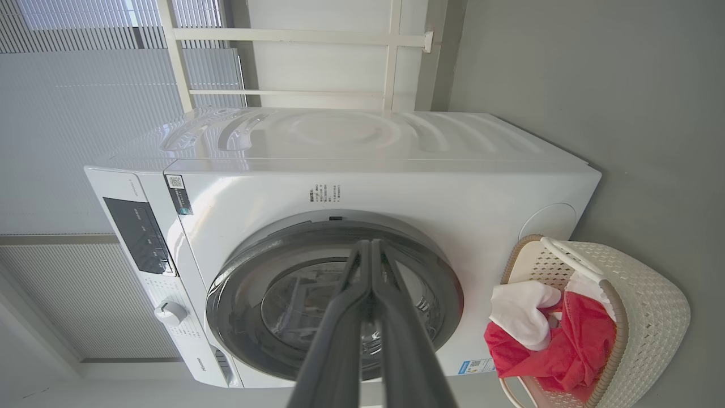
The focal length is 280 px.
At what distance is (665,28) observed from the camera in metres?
0.261
